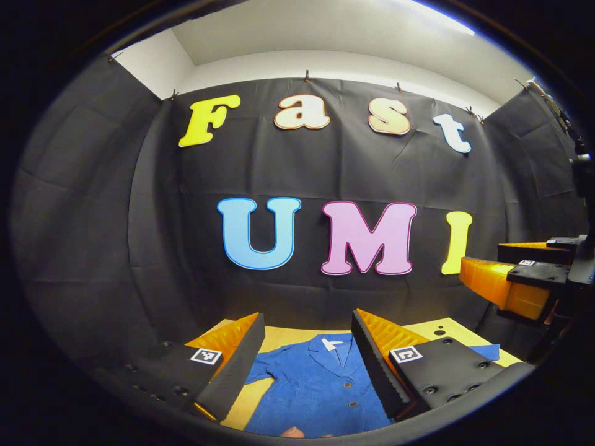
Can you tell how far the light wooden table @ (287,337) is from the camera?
66.5 cm

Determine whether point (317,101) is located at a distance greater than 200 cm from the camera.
nope

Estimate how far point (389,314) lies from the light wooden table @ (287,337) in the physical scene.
44.6 cm

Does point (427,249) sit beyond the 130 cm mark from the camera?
nope

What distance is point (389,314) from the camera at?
70.7 cm

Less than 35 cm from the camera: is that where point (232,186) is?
nope

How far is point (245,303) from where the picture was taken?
76.1 cm

